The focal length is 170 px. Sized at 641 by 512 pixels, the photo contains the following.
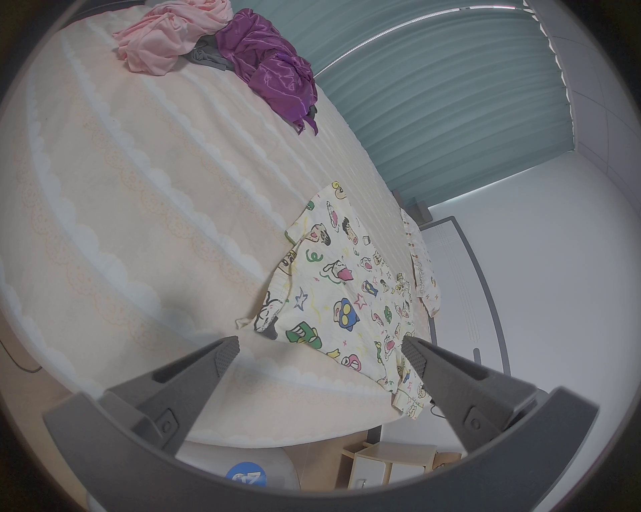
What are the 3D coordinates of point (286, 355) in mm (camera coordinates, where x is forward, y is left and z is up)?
(156, 32, -99)

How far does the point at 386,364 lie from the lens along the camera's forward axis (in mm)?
304

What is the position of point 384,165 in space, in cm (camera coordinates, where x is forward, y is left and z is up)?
(145.7, -61.4, 85.1)

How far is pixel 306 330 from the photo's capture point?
16.4cm

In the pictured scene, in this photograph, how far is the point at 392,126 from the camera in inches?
46.18

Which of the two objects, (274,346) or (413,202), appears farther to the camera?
(413,202)

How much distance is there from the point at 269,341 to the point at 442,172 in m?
1.966

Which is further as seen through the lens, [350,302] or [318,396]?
[350,302]

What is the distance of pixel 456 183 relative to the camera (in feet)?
4.594

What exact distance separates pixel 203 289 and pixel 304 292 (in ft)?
0.323

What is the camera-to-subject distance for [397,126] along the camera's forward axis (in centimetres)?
115.7

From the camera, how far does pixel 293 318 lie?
156mm

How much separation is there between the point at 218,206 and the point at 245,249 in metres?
0.050

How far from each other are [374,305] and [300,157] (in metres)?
0.341

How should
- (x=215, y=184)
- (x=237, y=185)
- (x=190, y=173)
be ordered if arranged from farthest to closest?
1. (x=237, y=185)
2. (x=215, y=184)
3. (x=190, y=173)

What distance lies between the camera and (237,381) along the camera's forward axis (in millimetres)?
112

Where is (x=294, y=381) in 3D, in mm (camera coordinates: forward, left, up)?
(151, 25, -128)

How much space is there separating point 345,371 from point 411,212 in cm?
185.3

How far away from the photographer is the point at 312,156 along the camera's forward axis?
14.05 inches

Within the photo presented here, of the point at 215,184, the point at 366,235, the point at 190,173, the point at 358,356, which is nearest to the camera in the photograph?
the point at 190,173

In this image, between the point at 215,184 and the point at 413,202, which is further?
the point at 413,202

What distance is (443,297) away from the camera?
3.525 feet

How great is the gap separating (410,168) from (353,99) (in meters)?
0.810
